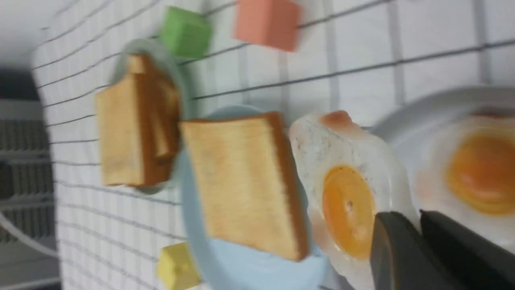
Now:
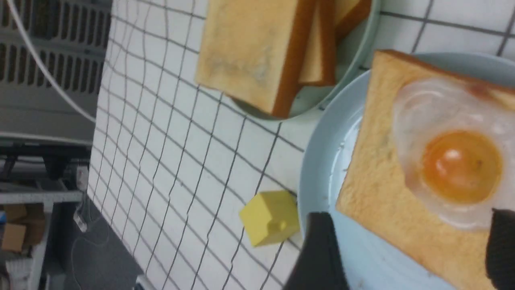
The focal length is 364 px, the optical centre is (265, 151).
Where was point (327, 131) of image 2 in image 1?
[192, 184]
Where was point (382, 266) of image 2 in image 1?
[251, 266]
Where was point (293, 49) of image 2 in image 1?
[144, 138]
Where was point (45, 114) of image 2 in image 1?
[18, 266]
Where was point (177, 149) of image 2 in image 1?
[119, 249]
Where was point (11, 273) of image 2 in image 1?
out of view
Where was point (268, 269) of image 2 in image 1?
out of view
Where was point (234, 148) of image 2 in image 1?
[151, 226]
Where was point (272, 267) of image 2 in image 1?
out of view
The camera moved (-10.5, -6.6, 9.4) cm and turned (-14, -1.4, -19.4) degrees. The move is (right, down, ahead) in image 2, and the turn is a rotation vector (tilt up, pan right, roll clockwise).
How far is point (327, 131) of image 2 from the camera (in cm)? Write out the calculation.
Same point in image 1: (192, 184)
Lens distortion: small
With the camera's turn undone = (192, 184) rotated by (14, 1.4, 19.4) degrees = (208, 71)
Shift in x = 208 - 327 = -119 px
Pixels from centre = 208 - 265 = -57 px
Depth = (focal length * move right - pixels from centre * move ahead) / shift = (364 * (-10.5) - (-57) * 9.4) / (-119) = (-3822 - (-535.8)) / (-119) = -3286.2 / (-119) = 27.6 cm
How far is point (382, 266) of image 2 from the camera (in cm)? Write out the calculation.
Same point in image 1: (251, 266)
Lens distortion: small
With the camera's turn undone = (251, 266) rotated by (14, 1.4, 19.4) degrees = (239, 166)
Shift in x = 239 - 382 = -143 px
Pixels from centre = 239 - 265 = -26 px
Depth = (focal length * move right - pixels from centre * move ahead) / shift = (364 * (-10.5) - (-26) * 9.4) / (-143) = (-3822 - (-244.4)) / (-143) = -3577.6 / (-143) = 25.0 cm
